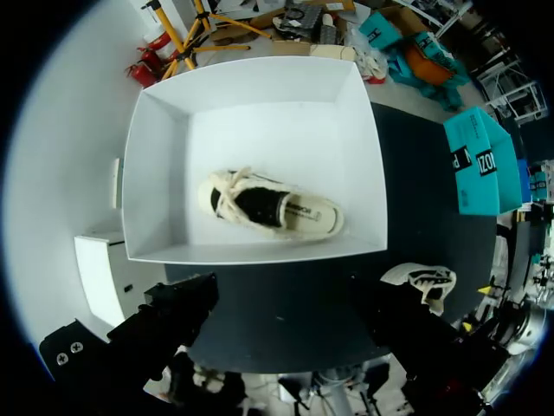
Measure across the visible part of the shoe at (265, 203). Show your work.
Physical size ~ 24.9 cm
Endpoints: (203, 182), (339, 229)
Size in the image = sqrt((339 - 203)**2 + (229 - 182)**2) = 144 px
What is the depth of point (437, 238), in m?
0.35
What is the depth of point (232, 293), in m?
0.35
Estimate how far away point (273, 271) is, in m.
0.35
